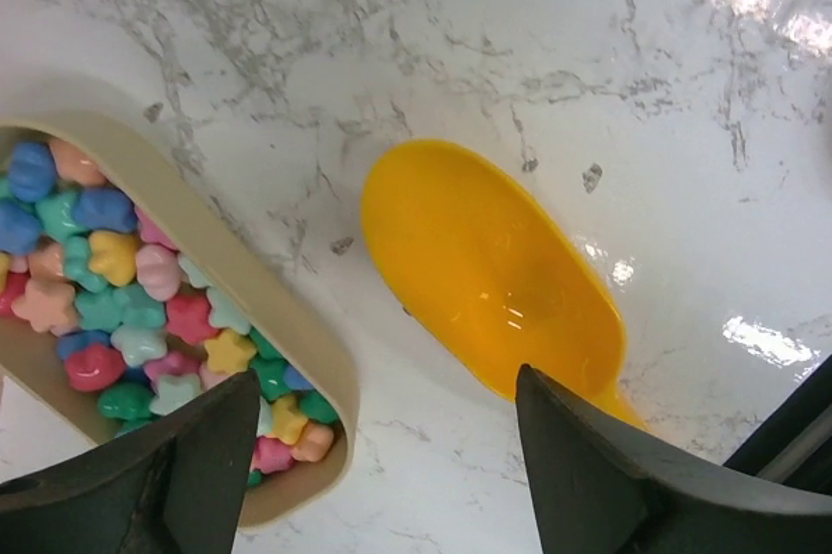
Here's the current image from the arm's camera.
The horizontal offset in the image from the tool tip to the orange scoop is 30 mm to the right.
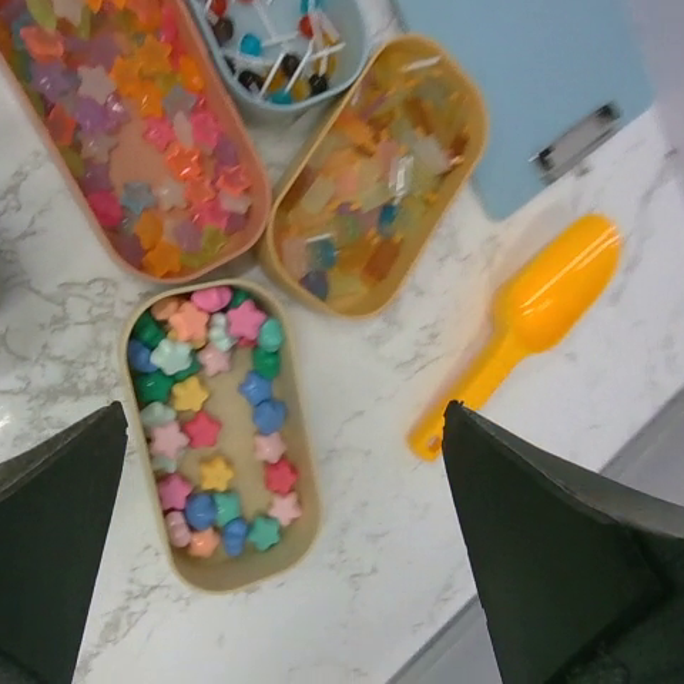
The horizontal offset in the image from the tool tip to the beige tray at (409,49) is 81 mm to the right.
